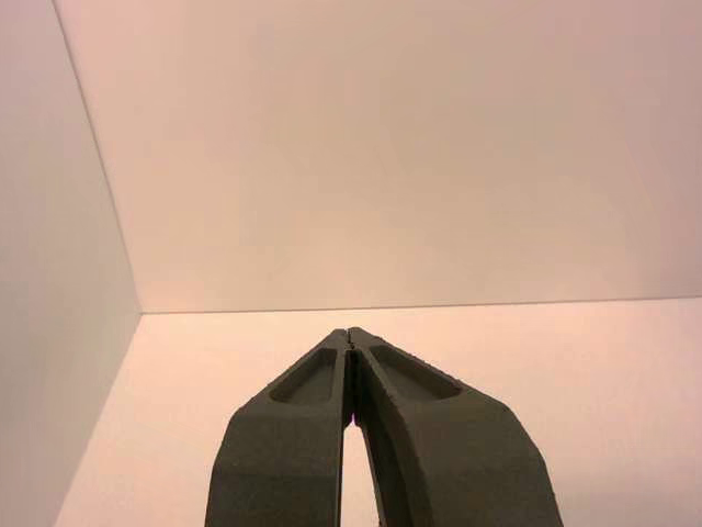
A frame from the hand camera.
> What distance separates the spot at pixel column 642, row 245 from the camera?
68.4 cm
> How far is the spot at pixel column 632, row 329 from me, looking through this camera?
68.4 cm
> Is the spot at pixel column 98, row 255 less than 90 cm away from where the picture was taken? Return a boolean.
true
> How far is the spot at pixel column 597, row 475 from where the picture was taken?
51.6 cm
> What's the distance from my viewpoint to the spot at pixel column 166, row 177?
57.1 cm
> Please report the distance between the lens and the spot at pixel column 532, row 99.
55.7 cm
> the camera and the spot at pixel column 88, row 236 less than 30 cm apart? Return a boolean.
false
